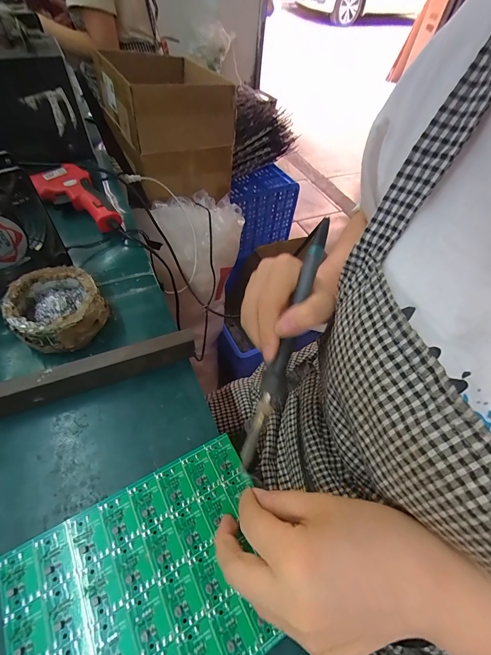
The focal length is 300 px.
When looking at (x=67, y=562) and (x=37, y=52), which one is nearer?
(x=67, y=562)

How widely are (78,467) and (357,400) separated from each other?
0.221 metres

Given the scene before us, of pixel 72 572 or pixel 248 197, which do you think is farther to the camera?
pixel 248 197

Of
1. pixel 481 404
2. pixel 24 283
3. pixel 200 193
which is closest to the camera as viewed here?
pixel 481 404

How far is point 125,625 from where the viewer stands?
0.598ft

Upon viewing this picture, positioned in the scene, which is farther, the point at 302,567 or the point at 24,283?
the point at 24,283

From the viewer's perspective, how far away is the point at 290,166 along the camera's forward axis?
200.8 centimetres

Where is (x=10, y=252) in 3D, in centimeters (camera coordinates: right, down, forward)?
(-24.6, -7.8, 31.3)

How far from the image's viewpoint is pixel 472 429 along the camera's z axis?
13.1 centimetres

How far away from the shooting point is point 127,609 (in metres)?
0.186

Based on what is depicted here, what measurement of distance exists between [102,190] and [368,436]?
1.794ft

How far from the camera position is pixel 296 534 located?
0.159 meters

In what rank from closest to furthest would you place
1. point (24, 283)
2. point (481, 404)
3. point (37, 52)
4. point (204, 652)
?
point (481, 404) < point (204, 652) < point (24, 283) < point (37, 52)

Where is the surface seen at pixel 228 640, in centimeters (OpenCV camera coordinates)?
(-1.0, 18.9, 18.1)

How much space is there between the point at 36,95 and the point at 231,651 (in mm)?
654

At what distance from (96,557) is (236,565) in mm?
101

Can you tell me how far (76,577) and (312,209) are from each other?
1.902 metres

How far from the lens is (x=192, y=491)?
227 mm

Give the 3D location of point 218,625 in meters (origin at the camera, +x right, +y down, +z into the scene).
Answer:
(-0.016, 0.184, 0.185)

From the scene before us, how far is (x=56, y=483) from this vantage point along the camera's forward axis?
0.760 feet

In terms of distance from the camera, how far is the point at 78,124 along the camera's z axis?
481 millimetres

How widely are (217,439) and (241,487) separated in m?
0.041

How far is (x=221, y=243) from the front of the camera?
29.04 inches
